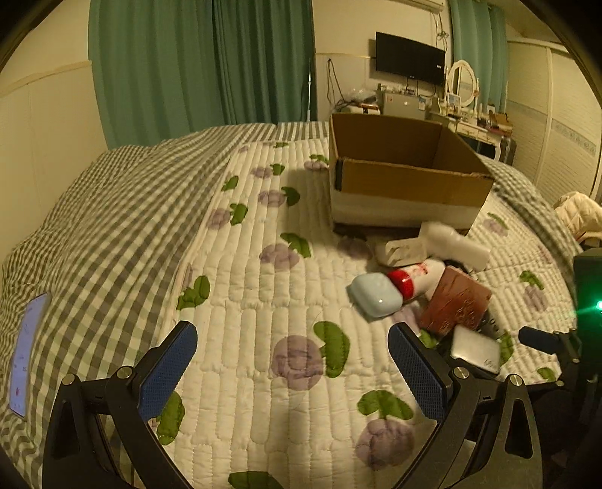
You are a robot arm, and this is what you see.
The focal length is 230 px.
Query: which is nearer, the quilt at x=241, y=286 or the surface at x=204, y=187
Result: the quilt at x=241, y=286
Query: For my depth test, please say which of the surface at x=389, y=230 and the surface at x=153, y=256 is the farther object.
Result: the surface at x=389, y=230
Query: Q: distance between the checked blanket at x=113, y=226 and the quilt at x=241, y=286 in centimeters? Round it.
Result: 17 cm
